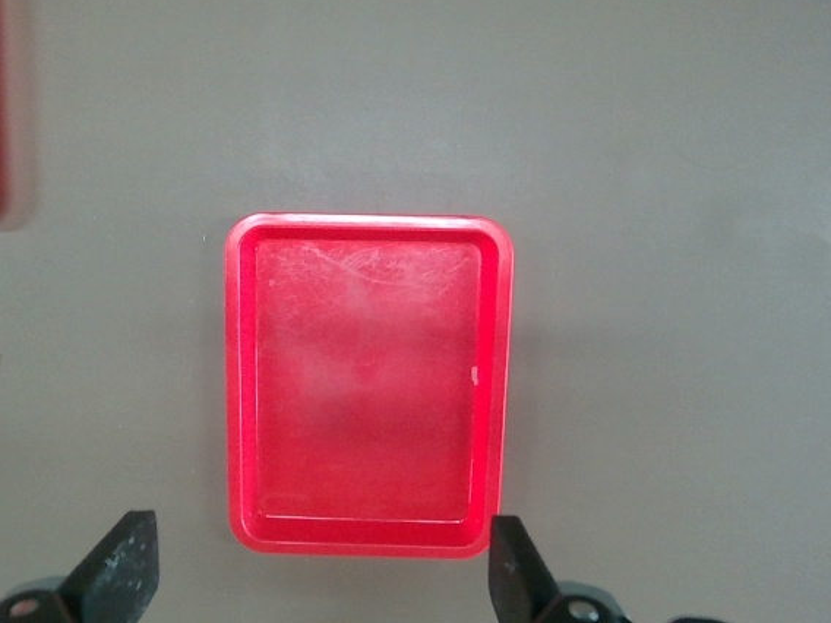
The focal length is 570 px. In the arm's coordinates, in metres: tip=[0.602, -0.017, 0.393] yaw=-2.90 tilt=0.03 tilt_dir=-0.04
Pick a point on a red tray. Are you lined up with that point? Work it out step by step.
Red tray: pixel (367, 322)
Going straight down, the gripper lands at: (364, 338)
Error right in the image ~ 0.003 m
Error up in the image ~ 0.016 m
Image right, in the arm's axes = (cos(yaw), sin(yaw)) = (cos(-2.90), sin(-2.90)) = (-0.971, -0.239)
Image up, in the arm's axes = (-sin(yaw), cos(yaw)) = (0.239, -0.971)
Move = error right * image right + error up * image up = 0.003 * (-0.971, -0.239) + 0.016 * (0.239, -0.971) = (0.001, -0.016) m
Goal = tip + move = (0.602, -0.017) + (0.001, -0.016) = (0.603, -0.033) m
Length of the move = sqrt(0.001**2 + (-0.016)**2) = 0.016 m
Lined up (within 0.02 m)? 0.016 < 0.02, so yes
